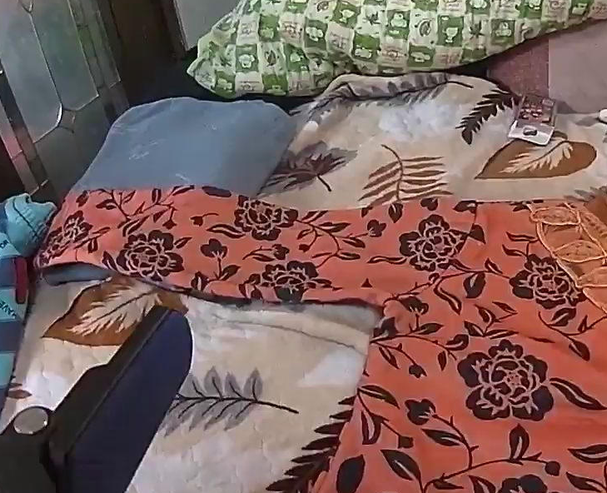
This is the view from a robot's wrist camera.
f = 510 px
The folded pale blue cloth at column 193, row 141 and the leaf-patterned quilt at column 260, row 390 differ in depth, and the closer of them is the leaf-patterned quilt.
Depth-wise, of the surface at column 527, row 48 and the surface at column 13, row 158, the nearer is the surface at column 527, row 48.
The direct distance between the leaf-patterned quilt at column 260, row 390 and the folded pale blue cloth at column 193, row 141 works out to 35.6 centimetres.
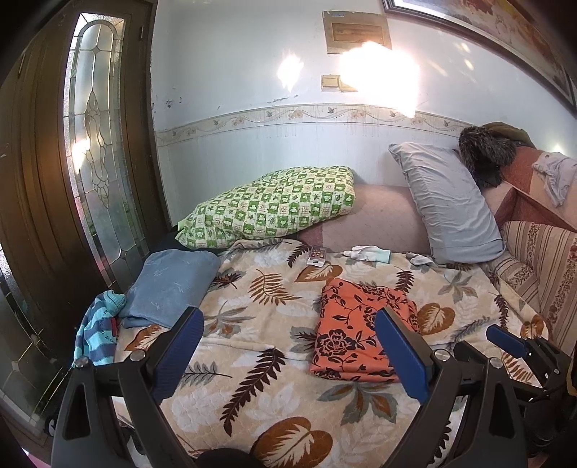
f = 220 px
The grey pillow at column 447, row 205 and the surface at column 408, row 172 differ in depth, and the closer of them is the grey pillow at column 447, row 205.
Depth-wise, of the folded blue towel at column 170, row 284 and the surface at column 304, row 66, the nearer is the folded blue towel at column 170, row 284.
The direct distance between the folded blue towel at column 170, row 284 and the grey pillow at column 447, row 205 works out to 96.8 centimetres.
